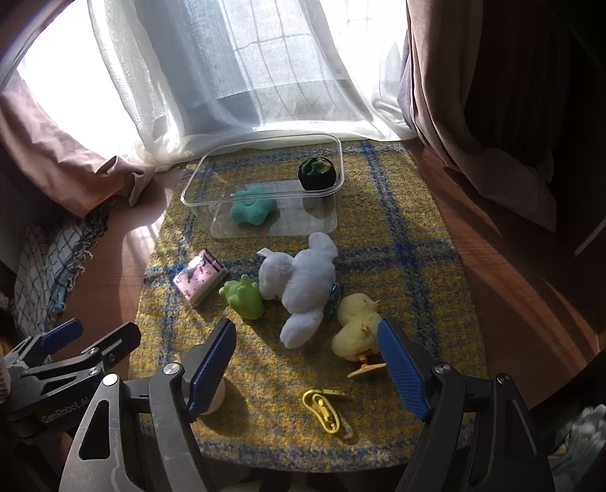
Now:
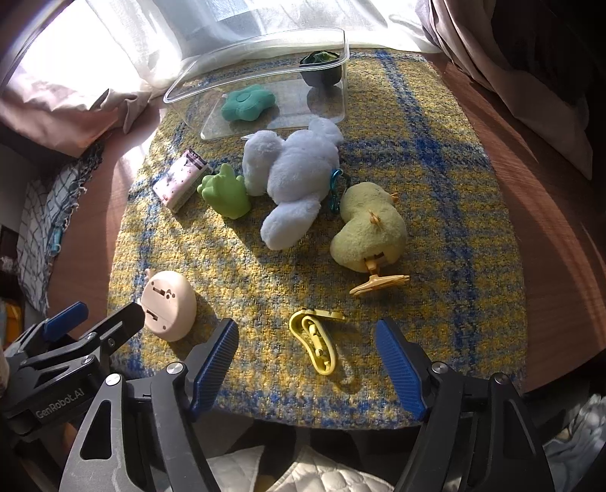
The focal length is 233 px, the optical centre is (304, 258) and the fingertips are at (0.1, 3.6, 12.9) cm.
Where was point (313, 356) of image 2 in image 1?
[322, 421]
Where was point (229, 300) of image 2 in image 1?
[252, 382]
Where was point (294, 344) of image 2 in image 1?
[307, 413]
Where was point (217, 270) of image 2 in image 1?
[240, 359]
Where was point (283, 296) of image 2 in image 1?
[296, 380]
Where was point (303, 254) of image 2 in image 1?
[310, 348]
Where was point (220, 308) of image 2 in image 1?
[244, 388]
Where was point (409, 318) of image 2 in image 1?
[392, 388]
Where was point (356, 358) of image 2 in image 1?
[354, 419]
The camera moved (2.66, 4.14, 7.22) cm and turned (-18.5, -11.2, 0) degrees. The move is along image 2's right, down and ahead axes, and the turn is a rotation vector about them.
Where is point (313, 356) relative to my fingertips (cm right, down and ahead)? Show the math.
Match in image 1: (322, 421)
Lens distortion: too large to triangulate
Depth ~ 16.3 cm
Right of the camera ~ 0.6 cm
Down from the camera ~ 7.3 cm
From the fingertips = (right, down, depth) - fingertips = (0.6, 7.3, 16.3) - (0.1, 3.6, 12.9) = (0.5, 3.7, 3.4) cm
Is that point where the fingertips would close? no
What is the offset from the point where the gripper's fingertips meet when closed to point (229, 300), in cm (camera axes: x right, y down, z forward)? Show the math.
Match in image 1: (252, 382)
Lens distortion: too large to triangulate
Depth ~ 20.2 cm
Right of the camera ~ -6.8 cm
Down from the camera ~ 3.8 cm
From the fingertips = (right, down, depth) - fingertips = (-6.8, 3.8, 20.2) - (0.1, 3.6, 12.9) = (-6.9, 0.2, 7.3) cm
Is that point where the fingertips would close? no
